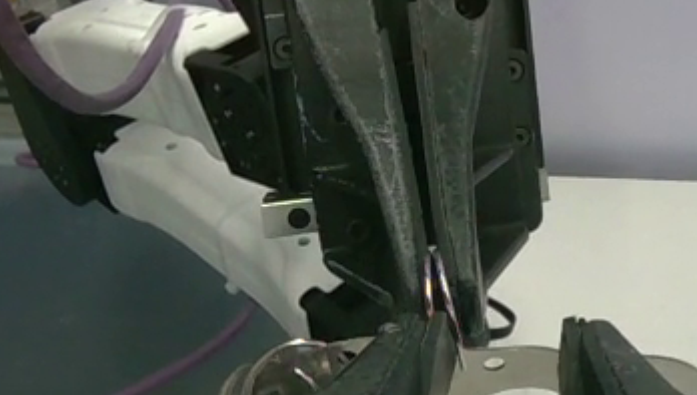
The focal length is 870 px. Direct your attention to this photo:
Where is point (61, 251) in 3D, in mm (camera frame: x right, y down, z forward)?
(-213, 42, 711)

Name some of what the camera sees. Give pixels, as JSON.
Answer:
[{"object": "keyring", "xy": [441, 283]}]

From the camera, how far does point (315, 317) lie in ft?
1.436

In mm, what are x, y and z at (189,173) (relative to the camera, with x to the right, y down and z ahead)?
(-87, -13, 520)

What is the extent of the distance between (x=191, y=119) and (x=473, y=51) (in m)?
0.258

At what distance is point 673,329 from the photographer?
577mm

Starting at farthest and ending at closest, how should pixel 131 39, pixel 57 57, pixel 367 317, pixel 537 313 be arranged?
pixel 537 313 → pixel 57 57 → pixel 131 39 → pixel 367 317

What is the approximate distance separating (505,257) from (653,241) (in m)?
0.476

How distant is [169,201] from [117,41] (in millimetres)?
99

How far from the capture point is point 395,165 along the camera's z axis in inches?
7.00

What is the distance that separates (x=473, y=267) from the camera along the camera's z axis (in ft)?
0.543

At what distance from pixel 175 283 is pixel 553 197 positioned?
299 mm

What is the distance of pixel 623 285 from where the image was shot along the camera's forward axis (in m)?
0.614

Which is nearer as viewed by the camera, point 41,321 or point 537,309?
point 537,309

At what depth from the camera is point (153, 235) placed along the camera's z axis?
2.337ft

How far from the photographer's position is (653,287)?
2.001 feet

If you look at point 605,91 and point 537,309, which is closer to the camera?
point 537,309

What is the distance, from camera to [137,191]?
545 mm
